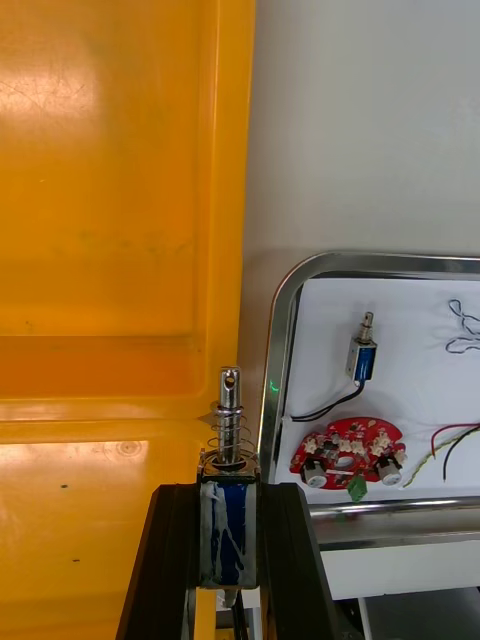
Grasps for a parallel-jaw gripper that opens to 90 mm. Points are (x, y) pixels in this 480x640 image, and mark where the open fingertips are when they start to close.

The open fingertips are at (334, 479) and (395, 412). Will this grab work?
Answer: Yes

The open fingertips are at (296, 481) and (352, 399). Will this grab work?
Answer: Yes

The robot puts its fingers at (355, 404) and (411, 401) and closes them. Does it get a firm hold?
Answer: No

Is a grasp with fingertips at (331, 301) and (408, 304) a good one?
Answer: No

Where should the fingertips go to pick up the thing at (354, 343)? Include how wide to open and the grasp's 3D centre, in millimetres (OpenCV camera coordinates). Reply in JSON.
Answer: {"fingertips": [[334, 354], [381, 356]], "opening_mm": 38, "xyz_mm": [95, 34, 291]}

